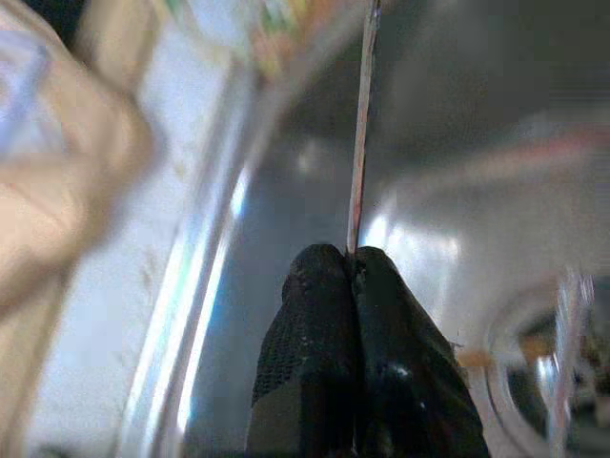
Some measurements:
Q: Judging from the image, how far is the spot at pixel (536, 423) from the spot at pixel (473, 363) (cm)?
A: Roughly 5.2 centimeters.
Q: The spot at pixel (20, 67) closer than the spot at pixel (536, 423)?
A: Nope.
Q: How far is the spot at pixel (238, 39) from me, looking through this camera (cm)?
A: Roughly 31.6 centimeters.
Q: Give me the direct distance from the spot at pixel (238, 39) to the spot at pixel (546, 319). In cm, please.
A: Roughly 30.7 centimeters.
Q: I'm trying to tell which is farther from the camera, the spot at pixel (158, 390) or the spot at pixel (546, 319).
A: The spot at pixel (158, 390).
